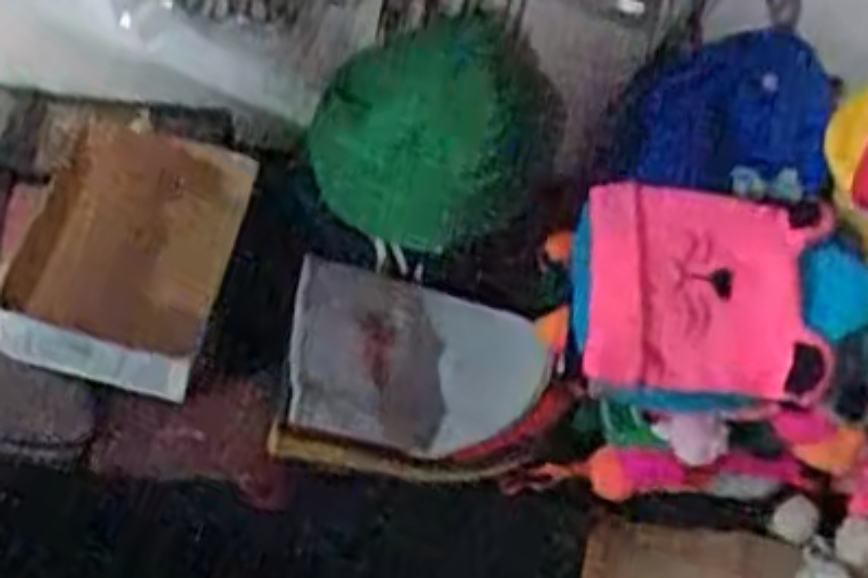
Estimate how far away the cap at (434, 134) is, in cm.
119.9
